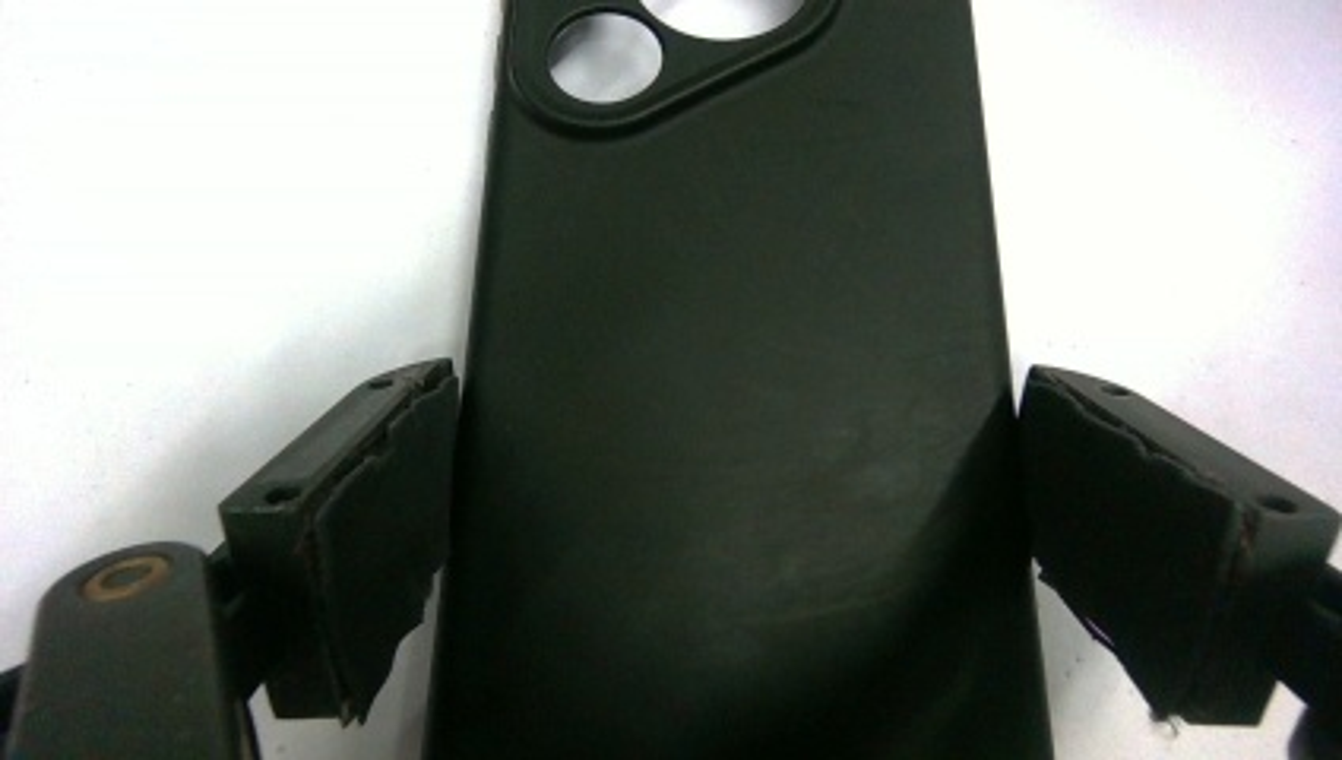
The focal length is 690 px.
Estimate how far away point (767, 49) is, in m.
0.10
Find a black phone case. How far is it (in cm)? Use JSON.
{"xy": [739, 565], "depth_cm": 8.2}
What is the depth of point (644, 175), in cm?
9.3
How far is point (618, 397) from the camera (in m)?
0.09
